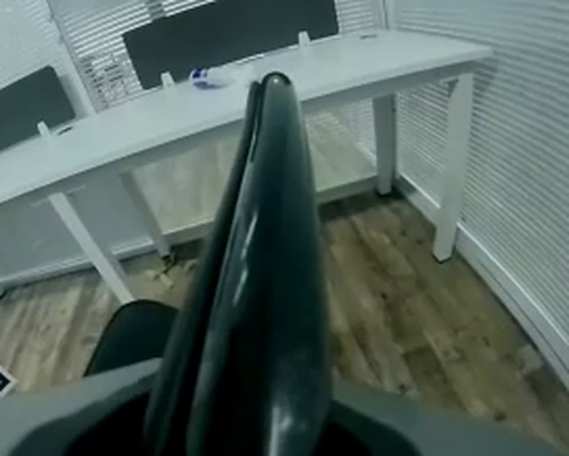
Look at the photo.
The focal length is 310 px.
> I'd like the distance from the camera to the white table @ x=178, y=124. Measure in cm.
Maybe 66.4 centimetres.
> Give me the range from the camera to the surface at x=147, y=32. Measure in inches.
The camera is 36.6 inches from the surface at x=147, y=32.
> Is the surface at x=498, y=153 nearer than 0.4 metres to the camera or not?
No
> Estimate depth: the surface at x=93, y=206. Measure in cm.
Looks like 131.5 centimetres.
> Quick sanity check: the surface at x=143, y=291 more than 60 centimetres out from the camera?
Yes
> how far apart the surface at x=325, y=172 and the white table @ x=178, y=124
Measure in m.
Best guess: 1.000 metres.
